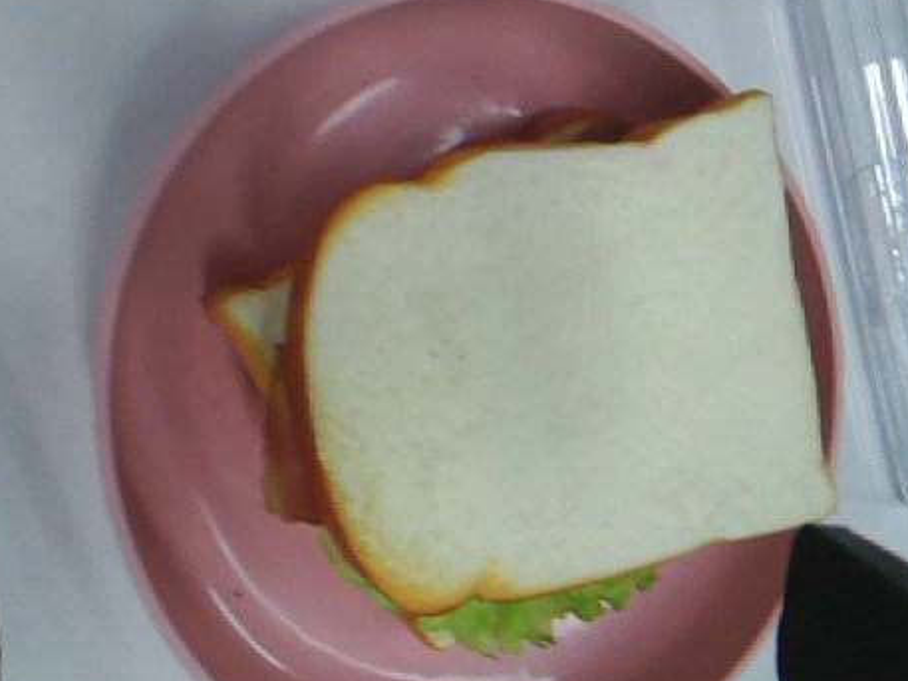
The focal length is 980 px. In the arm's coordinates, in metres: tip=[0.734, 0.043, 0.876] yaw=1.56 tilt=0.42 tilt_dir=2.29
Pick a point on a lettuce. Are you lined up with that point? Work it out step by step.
Lettuce: pixel (491, 626)
Spot straight below the gripper: (207, 418)
Gap right in the image ≈ 0.072 m
Gap up in the image ≈ -0.054 m
Image right, in the arm's axes = (cos(yaw), sin(yaw)) = (cos(1.56), sin(1.56)) = (0.011, 1.000)
Image up, in the arm's axes = (-sin(yaw), cos(yaw)) = (-1.000, 0.011)
Move = gap right × image right + gap up × image up = 0.072 × (0.011, 1.000) + (-0.054) × (-1.000, 0.011) = (0.055, 0.071) m
New position = tip + move = (0.734, 0.043) + (0.055, 0.071) = (0.789, 0.114) m
Distance to move = √(0.055² + 0.071²) = 0.090 m
Lined up (within 0.02 m)? 0.090 ≥ 0.02, so no
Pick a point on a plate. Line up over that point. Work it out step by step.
Plate: pixel (406, 74)
Spot straight below the gripper: (207, 418)
Gap right in the image ≈ 0.050 m
Gap up in the image ≈ 0.090 m
Image right, in the arm's axes = (cos(yaw), sin(yaw)) = (cos(1.56), sin(1.56)) = (0.011, 1.000)
Image up, in the arm's axes = (-sin(yaw), cos(yaw)) = (-1.000, 0.011)
Move = gap right × image right + gap up × image up = 0.050 × (0.011, 1.000) + 0.090 × (-1.000, 0.011) = (-0.089, 0.051) m
New position = tip + move = (0.734, 0.043) + (-0.089, 0.051) = (0.645, 0.094) m
Distance to move = √((-0.089)² + 0.051²) = 0.103 m
Lined up to begin with (within 0.02 m)? 0.103 ≥ 0.02, so no
